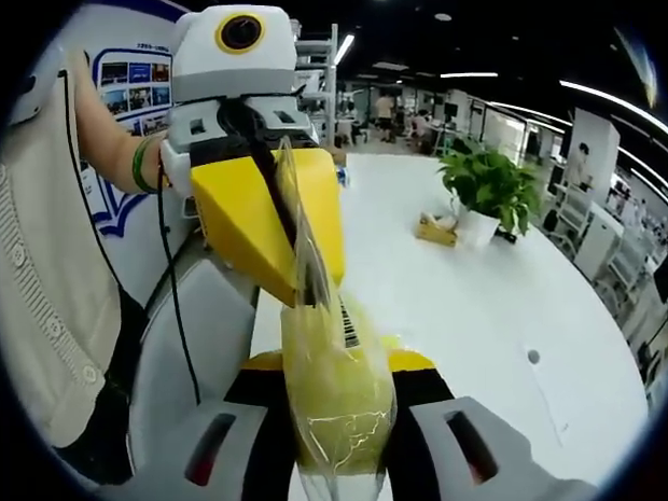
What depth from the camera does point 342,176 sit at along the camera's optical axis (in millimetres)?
1065

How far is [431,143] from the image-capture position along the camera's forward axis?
4666 mm

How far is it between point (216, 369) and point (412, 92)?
648.3 cm

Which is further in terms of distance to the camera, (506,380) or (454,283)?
(454,283)

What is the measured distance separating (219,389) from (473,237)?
794 mm

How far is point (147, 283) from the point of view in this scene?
128.8 cm

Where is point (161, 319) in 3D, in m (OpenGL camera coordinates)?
(-0.271, -0.108, -0.268)

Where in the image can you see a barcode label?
(349, 322)

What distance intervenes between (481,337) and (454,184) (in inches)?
19.05

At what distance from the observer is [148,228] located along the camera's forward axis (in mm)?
1300

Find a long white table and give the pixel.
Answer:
(476, 307)

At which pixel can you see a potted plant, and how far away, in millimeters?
(488,194), 493 millimeters

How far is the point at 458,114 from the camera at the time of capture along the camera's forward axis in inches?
175.60

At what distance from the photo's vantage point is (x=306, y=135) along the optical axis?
92 millimetres

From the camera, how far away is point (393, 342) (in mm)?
393

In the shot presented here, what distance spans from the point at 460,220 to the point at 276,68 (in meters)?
0.71

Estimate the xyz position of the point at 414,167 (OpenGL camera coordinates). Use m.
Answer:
(0.541, 0.562, -1.398)

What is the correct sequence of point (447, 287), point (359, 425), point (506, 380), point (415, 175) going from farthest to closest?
point (415, 175), point (447, 287), point (506, 380), point (359, 425)

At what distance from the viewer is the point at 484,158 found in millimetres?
518

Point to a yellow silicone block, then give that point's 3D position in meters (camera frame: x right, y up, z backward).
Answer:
[337,421], at (0.001, -0.051, -0.054)
